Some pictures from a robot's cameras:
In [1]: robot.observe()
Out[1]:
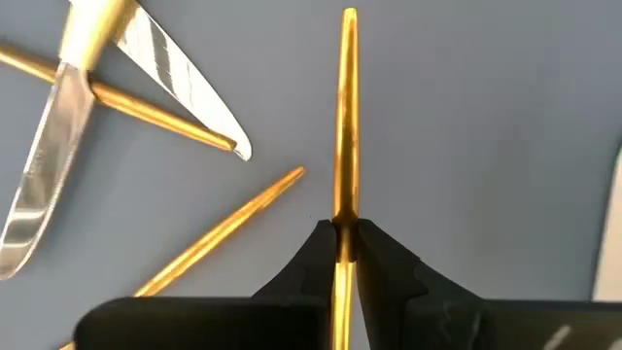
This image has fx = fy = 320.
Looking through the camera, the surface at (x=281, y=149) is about 5 inches away.
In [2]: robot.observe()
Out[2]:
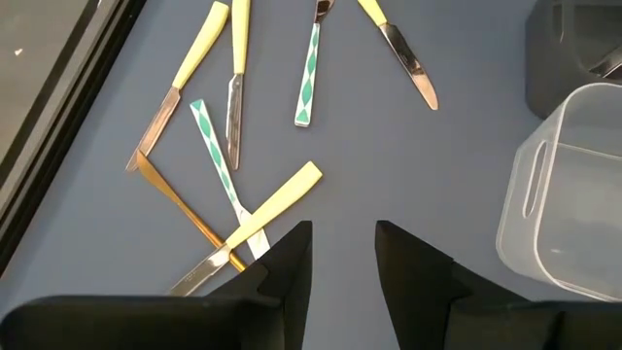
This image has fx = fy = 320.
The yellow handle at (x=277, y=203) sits 12 inches from the camera.
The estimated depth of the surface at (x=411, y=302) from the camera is 3 inches.
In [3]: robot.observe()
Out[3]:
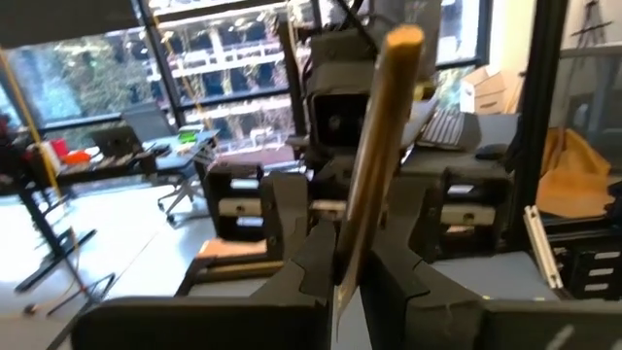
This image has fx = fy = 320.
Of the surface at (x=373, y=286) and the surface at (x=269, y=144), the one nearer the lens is the surface at (x=373, y=286).
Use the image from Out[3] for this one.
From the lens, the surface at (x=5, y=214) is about 128 inches away.
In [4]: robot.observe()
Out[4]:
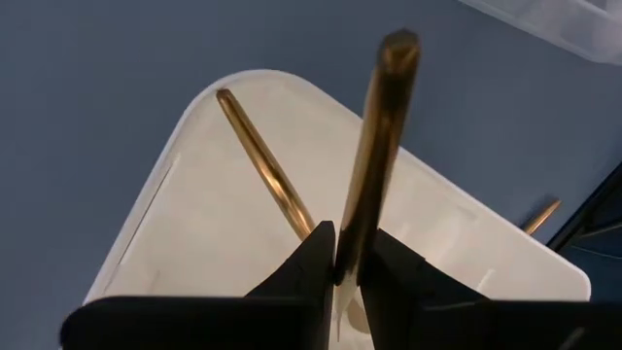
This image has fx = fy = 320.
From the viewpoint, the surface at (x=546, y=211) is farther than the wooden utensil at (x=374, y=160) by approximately 7 inches.
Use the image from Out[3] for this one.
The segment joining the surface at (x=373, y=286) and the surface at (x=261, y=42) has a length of 132 inches.
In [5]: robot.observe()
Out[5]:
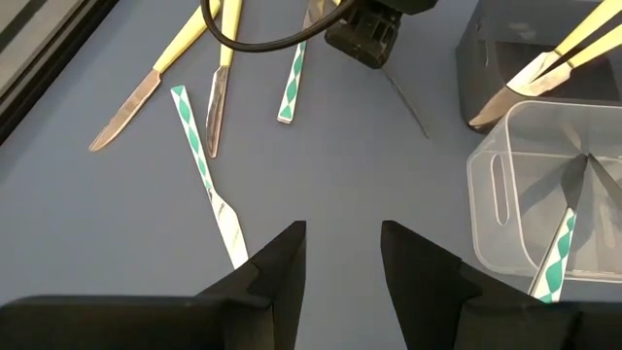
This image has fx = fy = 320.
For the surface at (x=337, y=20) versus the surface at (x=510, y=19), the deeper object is the surface at (x=510, y=19).
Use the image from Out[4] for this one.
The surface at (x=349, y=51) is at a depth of 6 inches.
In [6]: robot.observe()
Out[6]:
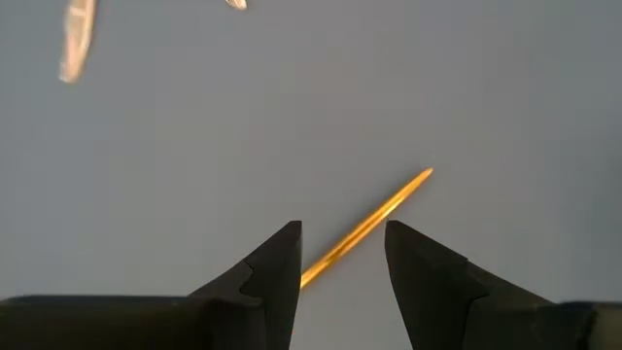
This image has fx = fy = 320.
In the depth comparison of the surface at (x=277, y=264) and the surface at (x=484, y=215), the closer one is the surface at (x=277, y=264).
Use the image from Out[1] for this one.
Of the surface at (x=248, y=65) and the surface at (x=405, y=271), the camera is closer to the surface at (x=405, y=271).
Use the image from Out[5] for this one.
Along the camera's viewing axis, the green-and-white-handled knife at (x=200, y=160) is 12 inches out.
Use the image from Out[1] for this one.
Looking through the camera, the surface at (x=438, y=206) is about 5 inches away.
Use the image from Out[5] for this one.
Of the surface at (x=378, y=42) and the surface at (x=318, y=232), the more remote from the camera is the surface at (x=318, y=232).
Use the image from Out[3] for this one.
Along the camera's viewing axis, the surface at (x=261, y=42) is 122 inches out.
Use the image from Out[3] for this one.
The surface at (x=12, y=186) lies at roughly 72 inches from the camera.
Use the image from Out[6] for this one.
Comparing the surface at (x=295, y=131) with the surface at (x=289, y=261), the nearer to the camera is the surface at (x=289, y=261).
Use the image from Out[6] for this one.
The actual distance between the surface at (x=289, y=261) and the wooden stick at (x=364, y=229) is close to 5 inches.
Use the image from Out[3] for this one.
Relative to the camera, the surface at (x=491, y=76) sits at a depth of 111 inches.
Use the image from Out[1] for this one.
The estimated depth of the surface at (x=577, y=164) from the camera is 5 inches.
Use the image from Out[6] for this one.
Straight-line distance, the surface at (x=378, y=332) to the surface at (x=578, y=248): 5 inches.
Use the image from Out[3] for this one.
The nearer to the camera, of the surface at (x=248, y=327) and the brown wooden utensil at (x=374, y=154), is the surface at (x=248, y=327).
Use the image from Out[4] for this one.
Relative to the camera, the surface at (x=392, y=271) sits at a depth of 3 inches.
